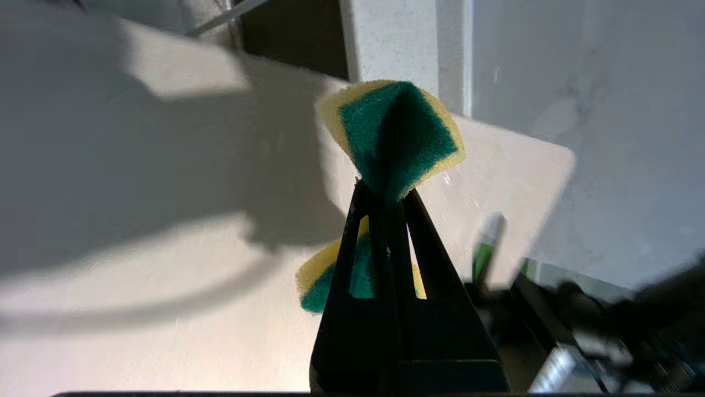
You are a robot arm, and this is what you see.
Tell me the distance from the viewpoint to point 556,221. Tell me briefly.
Roughly 0.504 m from the viewpoint.
